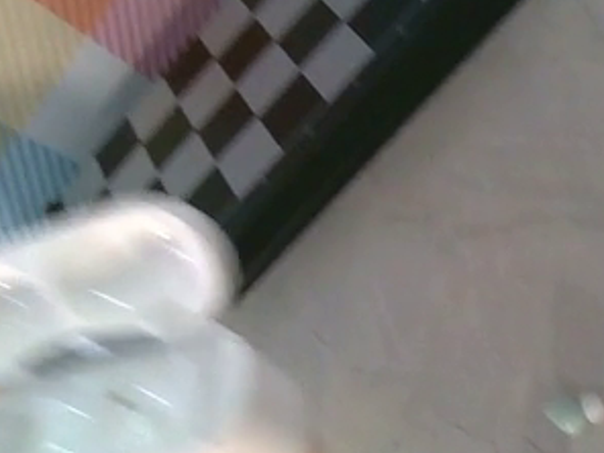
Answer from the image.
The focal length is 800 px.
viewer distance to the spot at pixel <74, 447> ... 13.0 centimetres
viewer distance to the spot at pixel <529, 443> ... 35.6 centimetres
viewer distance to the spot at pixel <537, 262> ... 39.3 centimetres
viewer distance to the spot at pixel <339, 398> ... 44.0 centimetres
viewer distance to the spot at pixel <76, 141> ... 66.9 centimetres
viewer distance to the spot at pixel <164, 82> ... 60.7 centimetres
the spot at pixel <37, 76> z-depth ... 63.1 centimetres
